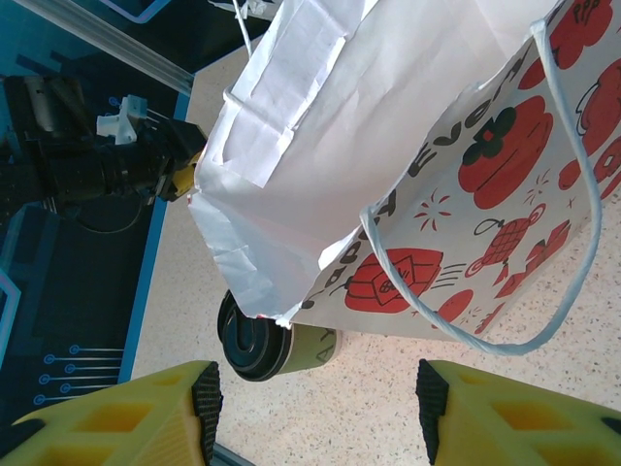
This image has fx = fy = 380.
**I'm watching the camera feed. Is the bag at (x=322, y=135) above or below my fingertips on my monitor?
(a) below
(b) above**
b

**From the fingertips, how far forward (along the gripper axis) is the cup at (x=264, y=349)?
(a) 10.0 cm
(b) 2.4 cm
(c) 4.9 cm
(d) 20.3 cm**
d

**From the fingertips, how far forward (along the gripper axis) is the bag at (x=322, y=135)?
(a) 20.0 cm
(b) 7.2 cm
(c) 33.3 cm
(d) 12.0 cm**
a

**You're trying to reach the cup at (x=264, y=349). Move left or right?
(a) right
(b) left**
b

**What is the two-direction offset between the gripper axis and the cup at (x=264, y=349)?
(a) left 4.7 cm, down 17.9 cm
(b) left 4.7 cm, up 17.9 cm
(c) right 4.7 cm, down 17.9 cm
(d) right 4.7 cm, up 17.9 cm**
a

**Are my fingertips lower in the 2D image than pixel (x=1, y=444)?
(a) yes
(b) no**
b

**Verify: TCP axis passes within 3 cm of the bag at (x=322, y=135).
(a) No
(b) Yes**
b

